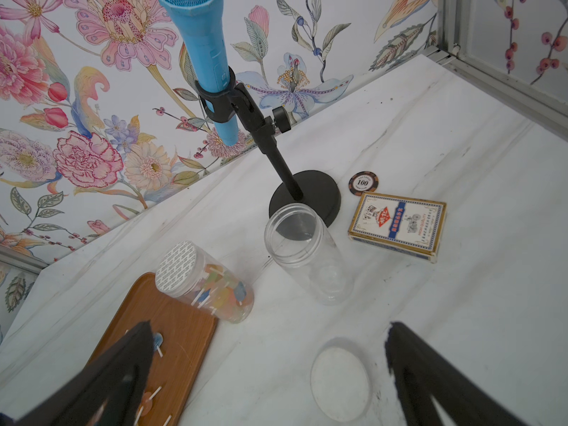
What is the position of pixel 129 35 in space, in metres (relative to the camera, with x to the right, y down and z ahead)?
(-0.258, -0.275, 0.371)

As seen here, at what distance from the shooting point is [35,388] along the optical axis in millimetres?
417

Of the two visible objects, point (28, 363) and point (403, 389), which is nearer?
point (403, 389)

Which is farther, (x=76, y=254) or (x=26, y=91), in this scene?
(x=76, y=254)

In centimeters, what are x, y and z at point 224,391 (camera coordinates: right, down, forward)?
(-6.9, 18.9, 27.5)

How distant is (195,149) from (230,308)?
369 mm

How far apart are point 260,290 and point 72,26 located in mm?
484

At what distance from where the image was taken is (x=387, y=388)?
0.220 m

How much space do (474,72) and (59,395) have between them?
558 millimetres

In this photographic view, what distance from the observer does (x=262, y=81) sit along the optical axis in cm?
45.8

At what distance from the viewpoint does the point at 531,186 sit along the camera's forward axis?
254 millimetres

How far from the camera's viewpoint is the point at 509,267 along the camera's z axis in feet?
0.749

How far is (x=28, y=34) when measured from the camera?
34.6cm

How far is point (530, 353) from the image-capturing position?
19.7 cm

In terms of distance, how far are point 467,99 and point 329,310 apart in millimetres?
330

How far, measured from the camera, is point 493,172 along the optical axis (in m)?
0.277

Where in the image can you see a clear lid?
[341,380]

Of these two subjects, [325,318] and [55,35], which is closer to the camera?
[325,318]
